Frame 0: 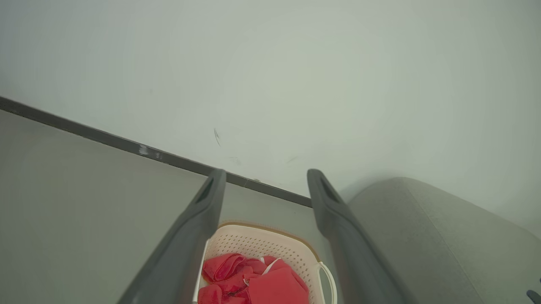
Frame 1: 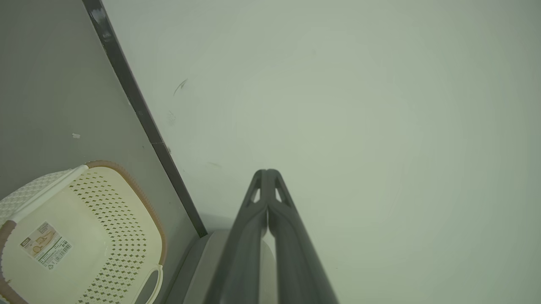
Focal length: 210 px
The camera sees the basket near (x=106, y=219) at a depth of 42.9 cm.
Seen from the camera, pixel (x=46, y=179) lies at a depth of 30.6 cm.
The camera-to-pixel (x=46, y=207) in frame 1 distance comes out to 34.1 cm.
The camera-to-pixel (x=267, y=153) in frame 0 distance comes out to 64.9 cm.
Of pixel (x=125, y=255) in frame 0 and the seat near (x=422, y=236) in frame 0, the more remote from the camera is the seat near (x=422, y=236) in frame 0.
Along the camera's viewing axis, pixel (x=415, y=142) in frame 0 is 62.6 cm out.
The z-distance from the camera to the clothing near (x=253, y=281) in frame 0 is 40.5 cm.
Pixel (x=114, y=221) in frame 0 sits 45.3 cm from the camera.
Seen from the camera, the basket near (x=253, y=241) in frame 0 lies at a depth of 48.6 cm.
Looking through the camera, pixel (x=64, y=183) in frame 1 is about 26.4 cm away.
